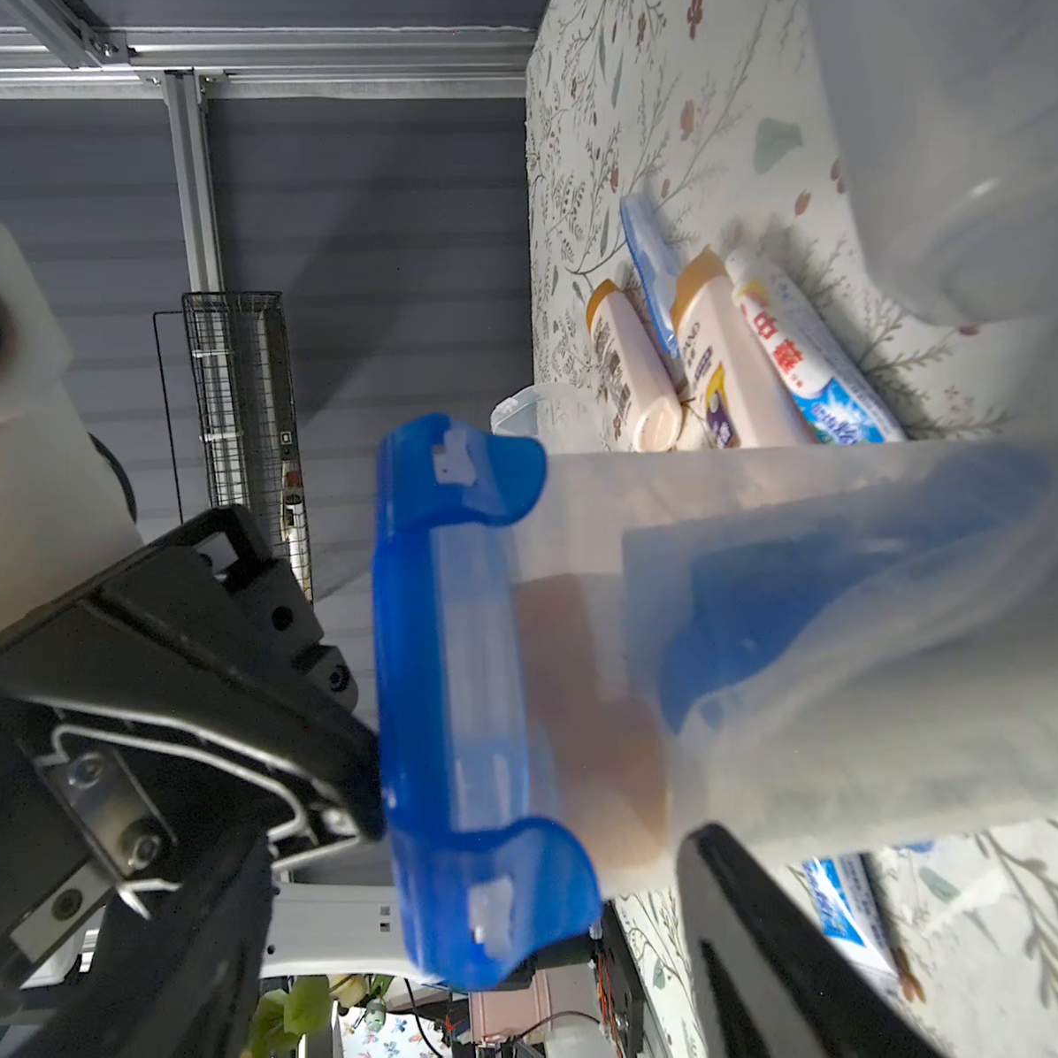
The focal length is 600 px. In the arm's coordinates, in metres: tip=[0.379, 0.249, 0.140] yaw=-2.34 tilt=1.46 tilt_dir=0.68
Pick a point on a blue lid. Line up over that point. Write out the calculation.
Blue lid: pixel (494, 871)
Spot straight below the gripper: (770, 831)
Gap right in the image ≈ 0.013 m (as if seen from straight overhead; perspective puts the point's pixel left of the landing spot)
Gap up in the image ≈ 0.011 m (as if seen from straight overhead; perspective puts the point's pixel below the landing spot)
Image right, in the arm's axes = (cos(yaw), sin(yaw)) = (cos(-2.34), sin(-2.34)) = (-0.696, -0.718)
Image up, in the arm's axes = (-sin(yaw), cos(yaw)) = (0.718, -0.696)
Move = gap right · image right + gap up · image up = 0.013 · (-0.696, -0.718) + 0.011 · (0.718, -0.696) = (-0.001, -0.017) m
Target = tip + move = (0.379, 0.249) + (-0.001, -0.017) = (0.378, 0.232) m
Length of the move = √((-0.001)² + (-0.017)²) = 0.017 m
Lined up already (within 0.02 m)? 0.017 < 0.02, so yes
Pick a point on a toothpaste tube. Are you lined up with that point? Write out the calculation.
Toothpaste tube: pixel (837, 400)
Spot straight below the gripper: (770, 831)
Gap right in the image ≈ -0.098 m (as if seen from straight overhead; perspective puts the point's pixel right of the landing spot)
Gap up in the image ≈ 0.050 m
Image right, in the arm's axes = (cos(yaw), sin(yaw)) = (cos(-2.34), sin(-2.34)) = (-0.696, -0.718)
Image up, in the arm's axes = (-sin(yaw), cos(yaw)) = (0.718, -0.696)
Move = gap right · image right + gap up · image up = -0.098 · (-0.696, -0.718) + 0.050 · (0.718, -0.696) = (0.104, 0.036) m
Target = tip + move = (0.379, 0.249) + (0.104, 0.036) = (0.483, 0.285) m
Length of the move = √(0.104² + 0.036²) = 0.110 m
Lined up (within 0.02 m)? 0.110 ≥ 0.02, so no
